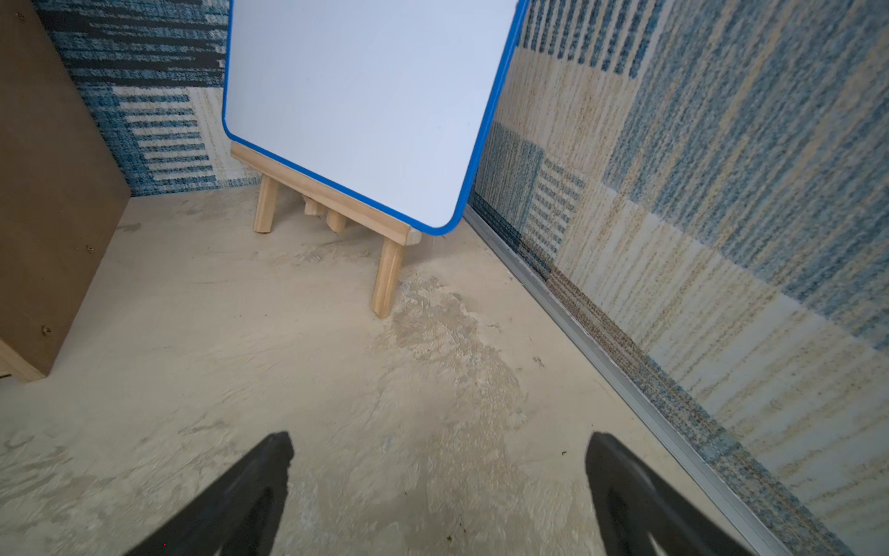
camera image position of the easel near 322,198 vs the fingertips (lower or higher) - higher
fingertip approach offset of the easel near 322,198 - 20.2 cm
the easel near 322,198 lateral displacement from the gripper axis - 10.1 cm left
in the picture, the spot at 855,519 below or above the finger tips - below
